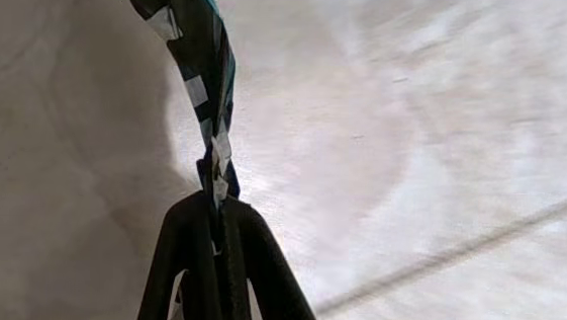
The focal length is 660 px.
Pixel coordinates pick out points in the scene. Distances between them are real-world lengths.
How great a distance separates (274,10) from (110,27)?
0.122 ft

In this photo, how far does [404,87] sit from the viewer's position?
0.158 metres

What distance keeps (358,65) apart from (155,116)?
47 mm

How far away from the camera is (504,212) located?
6.63 inches

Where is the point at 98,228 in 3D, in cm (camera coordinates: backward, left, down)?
(-15.2, 4.4, 1.6)

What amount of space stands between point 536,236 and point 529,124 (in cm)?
2.7

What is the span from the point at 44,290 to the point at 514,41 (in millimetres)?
124

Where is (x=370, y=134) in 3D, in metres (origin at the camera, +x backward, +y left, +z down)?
(-0.156, -0.018, -0.005)

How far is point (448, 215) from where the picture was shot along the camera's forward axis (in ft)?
0.535

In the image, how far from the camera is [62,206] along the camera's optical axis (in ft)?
0.489

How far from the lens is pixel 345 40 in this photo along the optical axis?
6.00 inches

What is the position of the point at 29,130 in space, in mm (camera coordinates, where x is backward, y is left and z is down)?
(-146, 59, -7)

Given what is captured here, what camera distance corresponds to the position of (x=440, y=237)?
16.3cm

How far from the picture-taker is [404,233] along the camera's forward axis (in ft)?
0.524

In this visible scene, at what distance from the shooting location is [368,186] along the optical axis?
156mm

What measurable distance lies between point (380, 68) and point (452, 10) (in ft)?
0.069

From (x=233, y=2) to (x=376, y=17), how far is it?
0.106 feet

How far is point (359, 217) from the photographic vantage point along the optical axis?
15.6 centimetres
